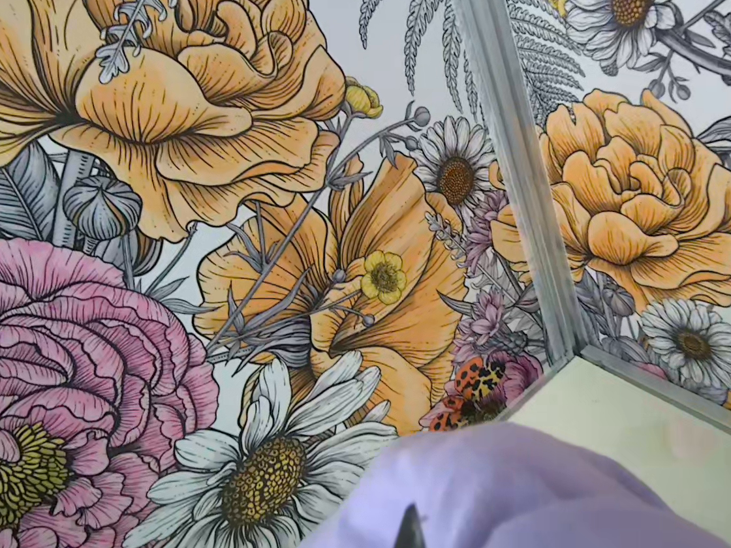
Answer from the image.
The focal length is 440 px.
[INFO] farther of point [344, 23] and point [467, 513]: Point [344, 23].
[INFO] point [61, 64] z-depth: 0.38 m.
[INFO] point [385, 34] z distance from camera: 0.46 m.
